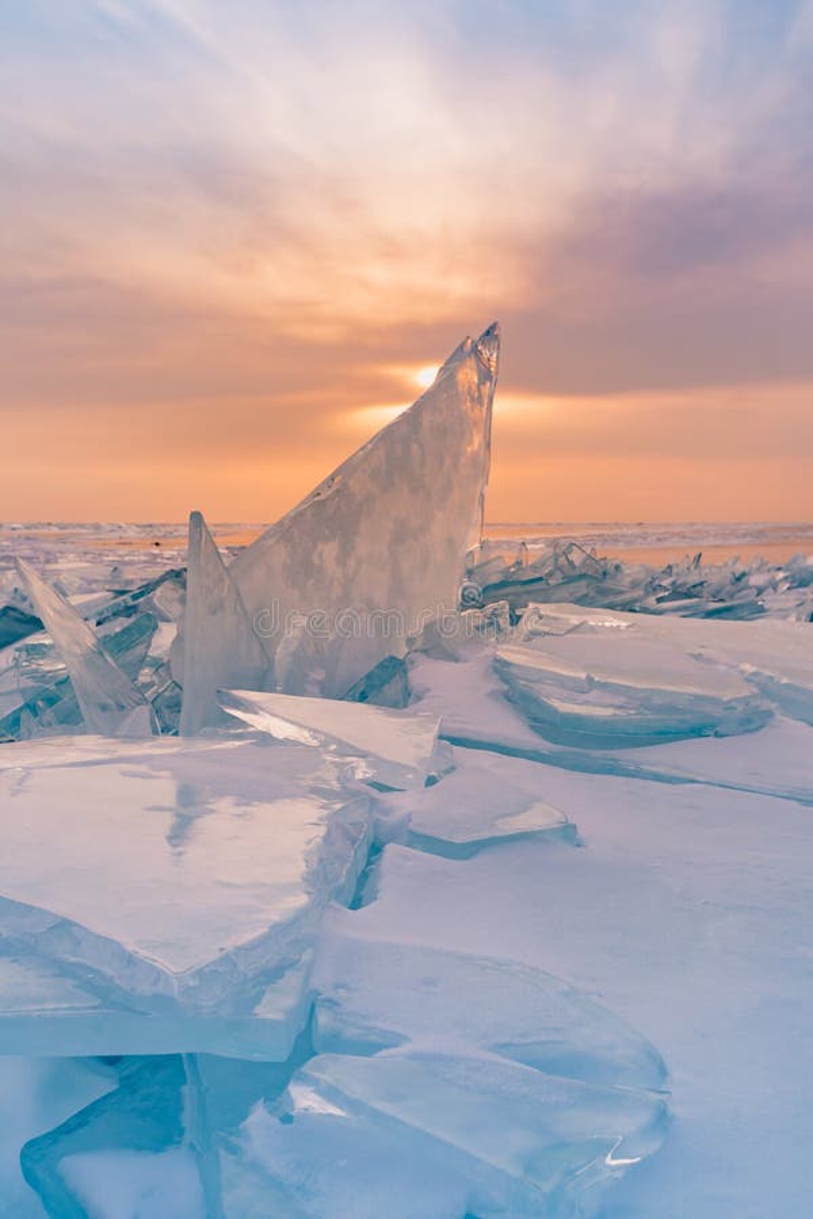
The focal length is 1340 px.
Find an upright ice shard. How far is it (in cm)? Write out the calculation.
Position in the image: (382, 531)
Endpoints: (277, 683), (499, 339)
Size in pixels = √((499 − 277)² + (683 − 339)²) = 409 px
Actual size ≈ 120.0 cm
Depth = focal length × actual size / size in pixels = 1340 × 120.0 / 409 = 393.2 cm
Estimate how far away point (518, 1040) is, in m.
2.207
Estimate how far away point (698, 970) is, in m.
2.357
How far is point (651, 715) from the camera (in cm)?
327.6
